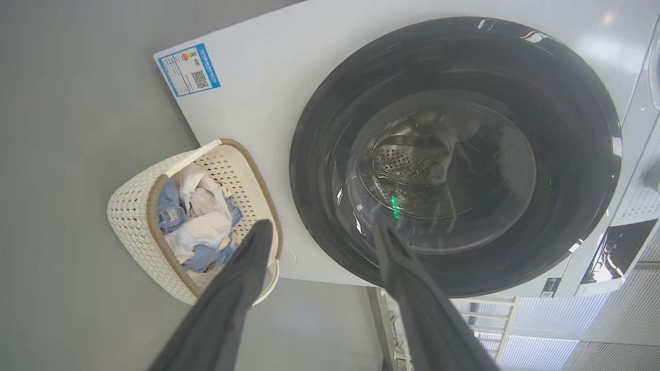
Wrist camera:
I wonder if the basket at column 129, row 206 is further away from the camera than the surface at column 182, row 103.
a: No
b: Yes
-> a: No
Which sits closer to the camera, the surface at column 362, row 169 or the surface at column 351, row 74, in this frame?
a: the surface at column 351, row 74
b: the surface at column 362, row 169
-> a: the surface at column 351, row 74
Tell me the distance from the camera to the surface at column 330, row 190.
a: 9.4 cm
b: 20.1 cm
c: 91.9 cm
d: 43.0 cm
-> d: 43.0 cm
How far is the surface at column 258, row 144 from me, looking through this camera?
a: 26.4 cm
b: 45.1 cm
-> b: 45.1 cm
